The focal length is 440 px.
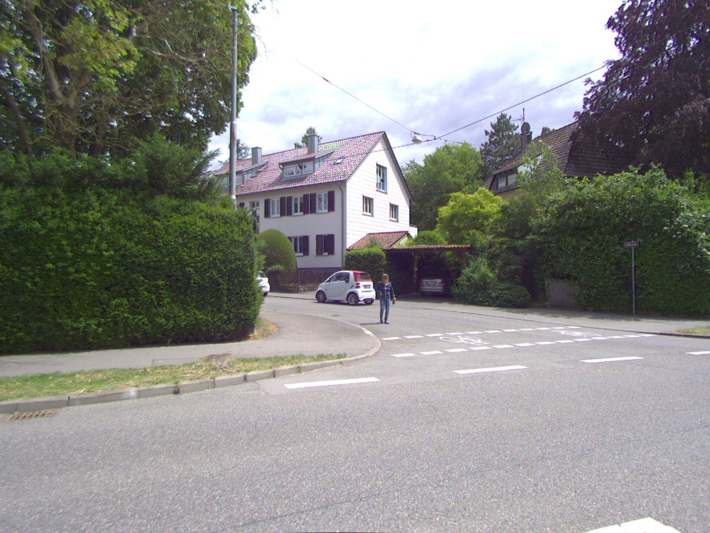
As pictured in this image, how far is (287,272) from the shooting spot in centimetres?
2793

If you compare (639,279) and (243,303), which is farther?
(639,279)

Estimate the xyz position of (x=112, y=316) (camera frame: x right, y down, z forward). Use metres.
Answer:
(-5.09, 1.01, 9.00)

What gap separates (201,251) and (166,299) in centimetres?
127

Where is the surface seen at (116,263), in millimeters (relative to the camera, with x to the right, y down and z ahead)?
(-5008, -70, 9027)

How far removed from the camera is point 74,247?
8680mm

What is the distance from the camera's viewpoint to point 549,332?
12262 mm

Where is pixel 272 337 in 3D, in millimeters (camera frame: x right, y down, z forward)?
(-1995, 1655, 10491)

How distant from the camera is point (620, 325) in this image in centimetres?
1386

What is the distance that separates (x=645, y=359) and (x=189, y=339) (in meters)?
9.37

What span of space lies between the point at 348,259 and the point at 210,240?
14244 mm

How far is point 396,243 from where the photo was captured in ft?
92.6

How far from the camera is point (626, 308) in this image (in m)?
18.1

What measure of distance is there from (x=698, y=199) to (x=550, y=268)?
6.02m

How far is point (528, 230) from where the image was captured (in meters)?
20.2

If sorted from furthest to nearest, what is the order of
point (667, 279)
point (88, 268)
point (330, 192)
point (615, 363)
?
point (330, 192), point (667, 279), point (88, 268), point (615, 363)

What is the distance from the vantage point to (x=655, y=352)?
9.42 metres

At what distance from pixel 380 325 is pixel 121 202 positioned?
751 centimetres

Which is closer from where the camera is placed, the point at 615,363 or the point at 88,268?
the point at 615,363

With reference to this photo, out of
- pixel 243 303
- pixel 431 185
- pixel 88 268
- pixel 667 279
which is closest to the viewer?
pixel 88 268

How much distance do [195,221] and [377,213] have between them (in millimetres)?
24287

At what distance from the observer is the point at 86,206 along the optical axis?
8918 mm

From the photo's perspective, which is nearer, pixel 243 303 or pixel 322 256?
pixel 243 303
